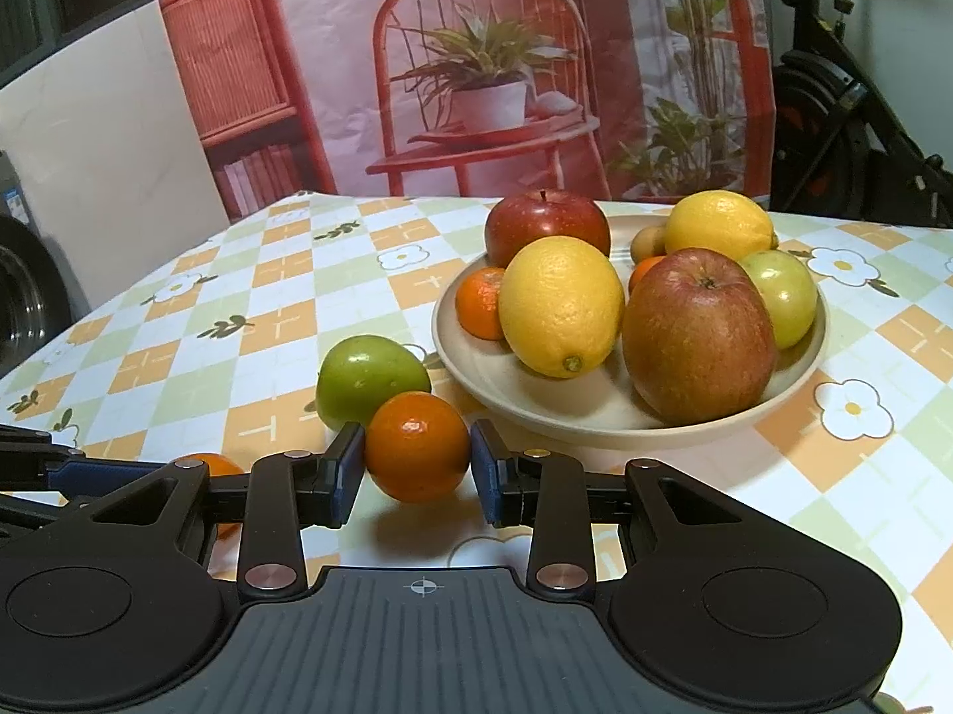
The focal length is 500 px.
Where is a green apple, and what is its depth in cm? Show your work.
Position in the image: (368, 376)
Endpoints: (316, 404), (412, 352)
Size in pixels = √((412 - 316)² + (404 - 352)²) = 109 px
True size ≈ 4.5 cm
Depth = focal length · true size / size in pixels = 500 · 4.5 / 109 = 20.6 cm
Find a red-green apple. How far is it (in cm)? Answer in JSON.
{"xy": [699, 337], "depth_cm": 14.6}
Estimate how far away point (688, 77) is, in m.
0.86
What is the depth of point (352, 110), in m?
0.82
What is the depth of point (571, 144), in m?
0.91
